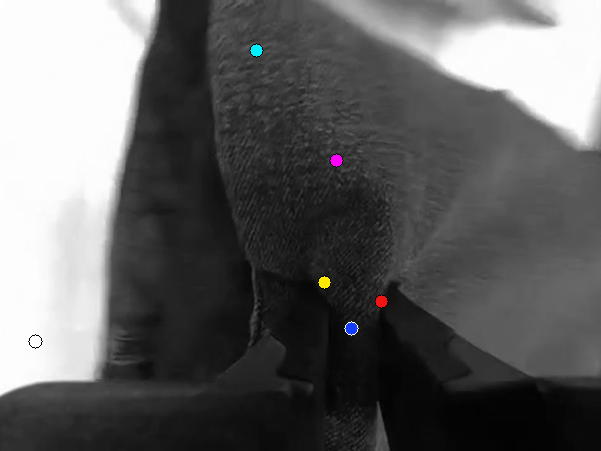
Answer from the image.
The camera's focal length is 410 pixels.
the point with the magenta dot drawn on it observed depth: 4.1in
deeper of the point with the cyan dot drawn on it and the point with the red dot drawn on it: The point with the cyan dot drawn on it
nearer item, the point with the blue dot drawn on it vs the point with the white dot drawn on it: The point with the blue dot drawn on it
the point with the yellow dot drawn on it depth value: 3.6in
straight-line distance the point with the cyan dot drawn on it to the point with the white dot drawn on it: 5.7in
